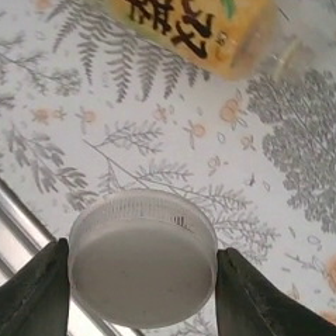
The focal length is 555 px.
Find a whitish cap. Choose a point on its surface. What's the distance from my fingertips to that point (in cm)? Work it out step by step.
Where the fingertips would meet: at (144, 256), depth ≈ 14.9 cm
Whitish cap: at (144, 257), depth ≈ 13.7 cm
Forward = object depth − fingertip depth = 13.7 − 14.9 = -1.2 cm
Right of the fingertips ≈ 0.0 cm
Down from the fingertips ≈ -0.1 cm
Straight-line distance = √(forward² + right² + down²) = √((-1.2)² + 0.0² + (-0.1)²) = 1.2 cm
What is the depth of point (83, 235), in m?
0.139
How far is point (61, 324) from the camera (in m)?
0.111
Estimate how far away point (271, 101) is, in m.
0.395
